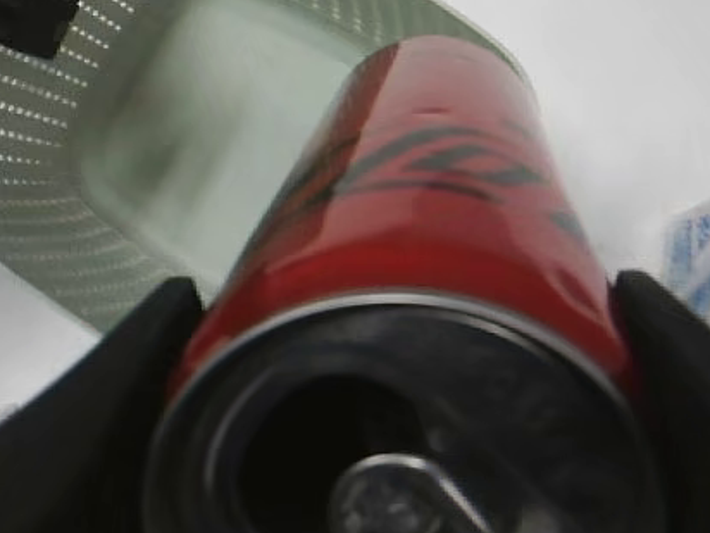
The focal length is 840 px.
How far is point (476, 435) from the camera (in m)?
0.084
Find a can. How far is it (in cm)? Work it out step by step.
Location: (398, 432)
Edges: (202, 325), (614, 325)
Apparent size = 614 - 202 = 412 px
Real size ≈ 4.5 cm
Depth = focal length × real size / apparent size = 840 × 4.5 / 412 = 9.2 cm
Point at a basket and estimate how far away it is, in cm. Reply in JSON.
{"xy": [111, 166], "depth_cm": 42.3}
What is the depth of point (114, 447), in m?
0.082
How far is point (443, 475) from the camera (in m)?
0.083
